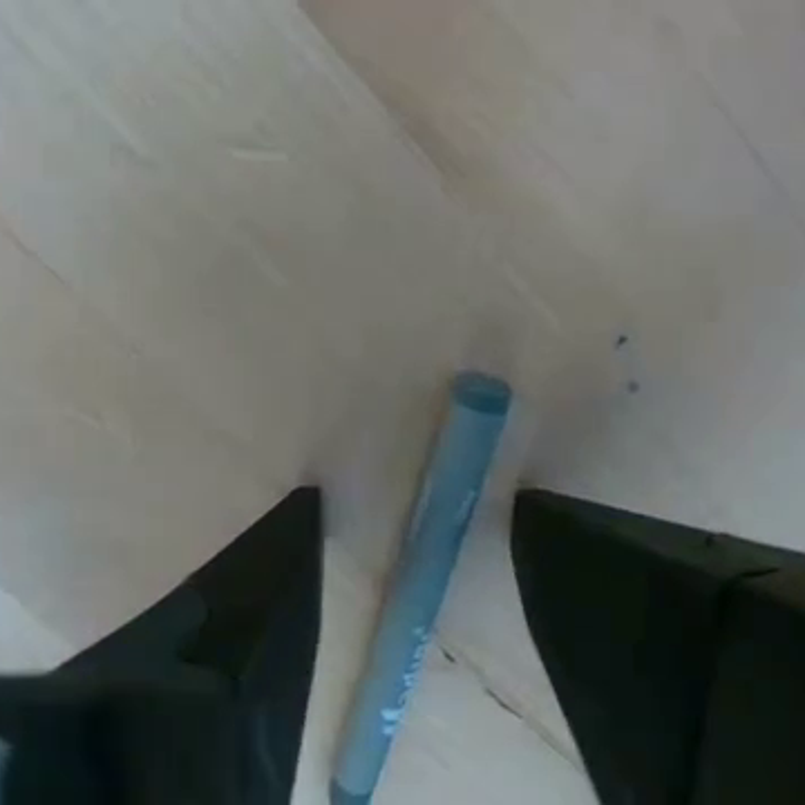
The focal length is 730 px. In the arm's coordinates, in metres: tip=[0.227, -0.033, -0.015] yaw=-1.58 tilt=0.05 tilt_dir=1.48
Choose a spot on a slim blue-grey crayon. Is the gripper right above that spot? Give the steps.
Slim blue-grey crayon: pixel (477, 414)
Spot straight below the gripper: (427, 516)
Error right in the image ≈ 0.007 m
Error up in the image ≈ 0.017 m
Image right, in the arm's axes = (cos(yaw), sin(yaw)) = (cos(-1.58), sin(-1.58)) = (-0.009, -1.000)
Image up, in the arm's axes = (-sin(yaw), cos(yaw)) = (1.000, -0.009)
Move = error right × image right + error up × image up = 0.007 × (-0.009, -1.000) + 0.017 × (1.000, -0.009) = (0.017, -0.007) m
Goal = tip + move = (0.227, -0.033) + (0.017, -0.007) = (0.244, -0.040) m
Length of the move = √(0.017² + (-0.007)²) = 0.018 m
Lined up (within 0.02 m)? 0.018 < 0.02, so yes
